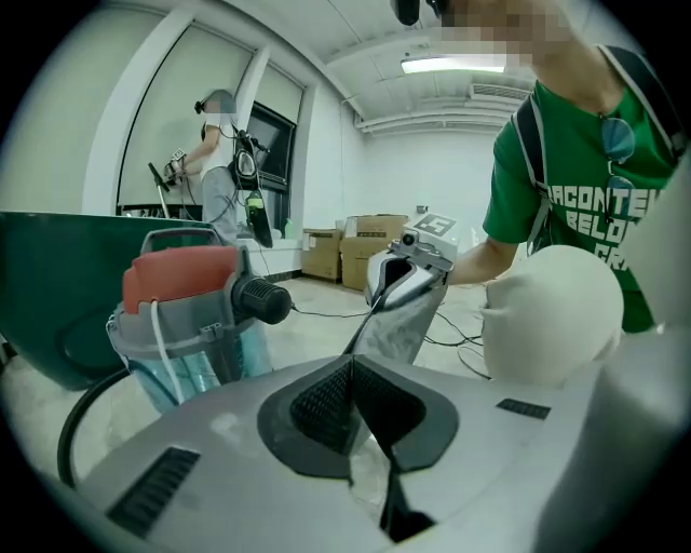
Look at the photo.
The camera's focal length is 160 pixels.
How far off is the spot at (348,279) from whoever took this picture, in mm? Maybe 1490 millimetres.
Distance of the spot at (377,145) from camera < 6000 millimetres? yes
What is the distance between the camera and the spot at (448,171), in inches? 83.0 inches from the camera.
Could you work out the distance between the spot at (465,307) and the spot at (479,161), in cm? Best guess: 243.0 centimetres.
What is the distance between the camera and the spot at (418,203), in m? Its depth is about 2.437 metres.
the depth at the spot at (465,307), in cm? Roughly 116.5 centimetres from the viewpoint.
